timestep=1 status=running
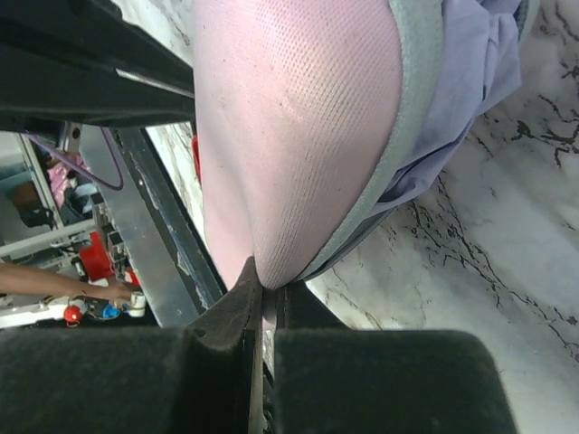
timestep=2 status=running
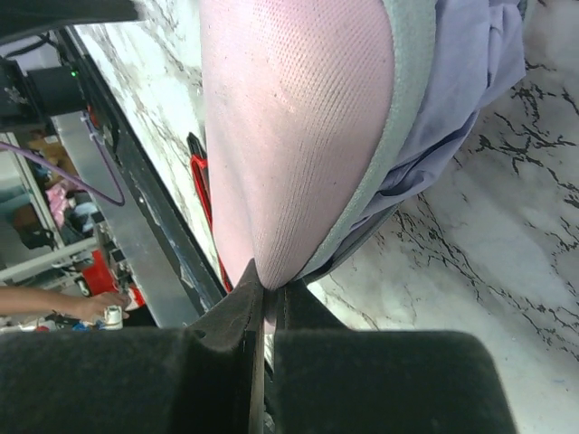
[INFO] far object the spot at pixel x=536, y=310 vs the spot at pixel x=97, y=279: The spot at pixel x=97, y=279
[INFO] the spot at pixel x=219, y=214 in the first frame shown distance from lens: 15.6 centimeters
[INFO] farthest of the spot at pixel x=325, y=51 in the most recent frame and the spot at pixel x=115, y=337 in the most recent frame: The spot at pixel x=325, y=51 in the most recent frame
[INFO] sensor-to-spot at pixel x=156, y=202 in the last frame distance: 46.4 centimeters
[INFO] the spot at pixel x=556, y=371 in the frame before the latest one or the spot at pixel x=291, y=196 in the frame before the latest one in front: The spot at pixel x=291, y=196 in the frame before the latest one
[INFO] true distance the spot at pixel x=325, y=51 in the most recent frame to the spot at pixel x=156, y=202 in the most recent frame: 43.3 centimeters
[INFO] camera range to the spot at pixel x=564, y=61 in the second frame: 9.3 centimeters
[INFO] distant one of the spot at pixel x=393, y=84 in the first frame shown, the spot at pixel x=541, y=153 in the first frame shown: The spot at pixel x=541, y=153 in the first frame shown
